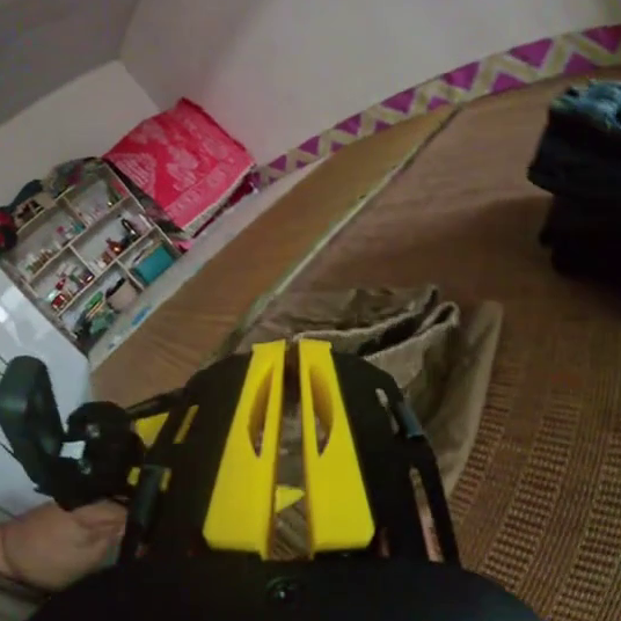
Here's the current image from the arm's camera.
Is the separation between the spot at x=133, y=329 and the camera under 3.4m? yes
what's the real distance the spot at x=152, y=211 to the spot at x=435, y=370 around 2.66m
I want to know how far the spot at x=221, y=124 is from the camera. around 2.47m
Which lies at the greater depth: the spot at x=150, y=82 or the spot at x=46, y=123? the spot at x=150, y=82
What depth would a depth sensor at the camera report for the spot at x=559, y=474? around 0.18m
